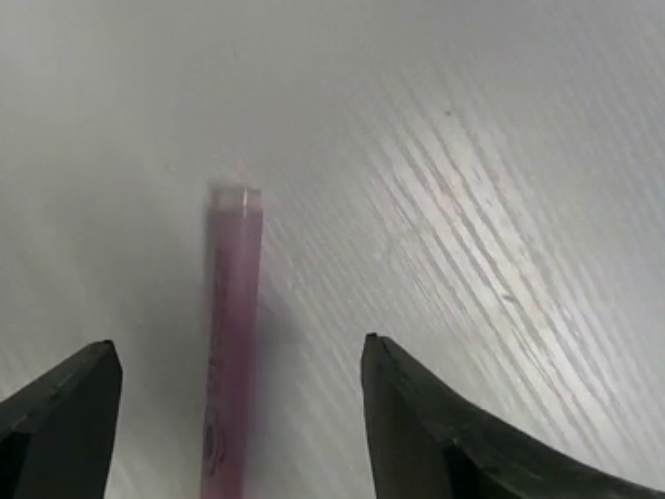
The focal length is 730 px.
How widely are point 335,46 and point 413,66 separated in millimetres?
21

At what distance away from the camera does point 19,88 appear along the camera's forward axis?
17.3 centimetres

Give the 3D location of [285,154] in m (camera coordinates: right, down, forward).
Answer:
(-0.012, -0.024, 0.183)

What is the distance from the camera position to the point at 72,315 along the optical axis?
0.178 metres

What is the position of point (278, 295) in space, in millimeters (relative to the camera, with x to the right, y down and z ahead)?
(-14, 12, 185)

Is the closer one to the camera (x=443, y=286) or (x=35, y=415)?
(x=35, y=415)

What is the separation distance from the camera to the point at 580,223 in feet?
0.638

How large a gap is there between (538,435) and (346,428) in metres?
0.051

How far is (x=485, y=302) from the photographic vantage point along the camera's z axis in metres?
0.192

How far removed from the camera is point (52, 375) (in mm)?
115

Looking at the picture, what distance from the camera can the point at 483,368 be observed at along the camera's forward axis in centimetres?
19.3

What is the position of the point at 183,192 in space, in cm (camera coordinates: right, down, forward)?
(-3.8, -1.4, 18.0)

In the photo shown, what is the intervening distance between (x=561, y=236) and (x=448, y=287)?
33mm

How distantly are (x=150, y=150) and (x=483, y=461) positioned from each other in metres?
0.124

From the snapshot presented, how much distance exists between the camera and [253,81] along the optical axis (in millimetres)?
181

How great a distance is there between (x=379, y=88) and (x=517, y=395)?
88 millimetres

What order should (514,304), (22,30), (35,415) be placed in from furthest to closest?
(514,304) > (22,30) > (35,415)

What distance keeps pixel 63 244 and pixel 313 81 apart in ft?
0.247

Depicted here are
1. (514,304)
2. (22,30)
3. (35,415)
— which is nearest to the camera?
(35,415)

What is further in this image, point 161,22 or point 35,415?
point 161,22

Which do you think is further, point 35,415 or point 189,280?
point 189,280

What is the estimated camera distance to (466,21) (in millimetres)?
188

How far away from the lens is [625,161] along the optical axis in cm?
19.5
